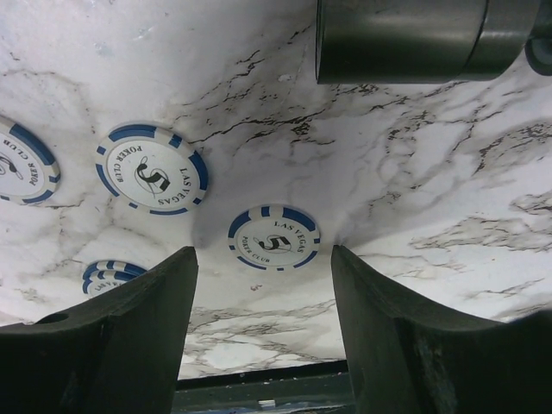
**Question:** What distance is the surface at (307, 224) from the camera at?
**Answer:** 14.2 cm.

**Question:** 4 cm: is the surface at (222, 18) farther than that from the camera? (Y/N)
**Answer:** Y.

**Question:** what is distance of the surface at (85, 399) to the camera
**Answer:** 6.6 cm.

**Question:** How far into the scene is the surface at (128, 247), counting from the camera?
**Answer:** 15.8 cm.

